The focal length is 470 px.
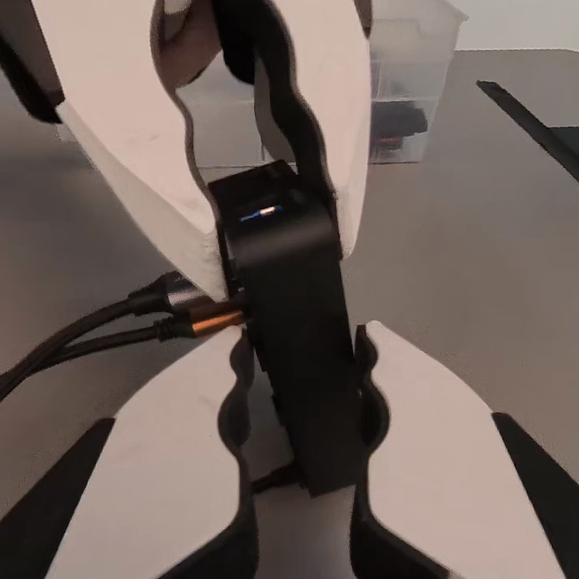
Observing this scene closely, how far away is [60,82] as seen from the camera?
110 millimetres

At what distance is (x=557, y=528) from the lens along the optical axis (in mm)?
65

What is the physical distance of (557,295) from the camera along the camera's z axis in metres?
0.271

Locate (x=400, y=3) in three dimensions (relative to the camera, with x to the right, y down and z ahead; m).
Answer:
(0.110, -0.267, 0.499)

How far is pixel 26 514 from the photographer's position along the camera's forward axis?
7.1 cm

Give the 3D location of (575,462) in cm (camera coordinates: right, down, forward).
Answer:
(12.0, 7.4, 18.4)

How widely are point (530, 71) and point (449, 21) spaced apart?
11.70 inches

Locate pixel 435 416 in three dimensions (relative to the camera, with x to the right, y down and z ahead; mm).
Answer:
(29, 26, 89)

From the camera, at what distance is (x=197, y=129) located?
1.275ft

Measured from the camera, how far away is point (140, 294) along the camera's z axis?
0.458ft

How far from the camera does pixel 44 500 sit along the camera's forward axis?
7.4cm

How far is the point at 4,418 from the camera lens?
20.9 centimetres

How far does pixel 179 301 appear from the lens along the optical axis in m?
0.134
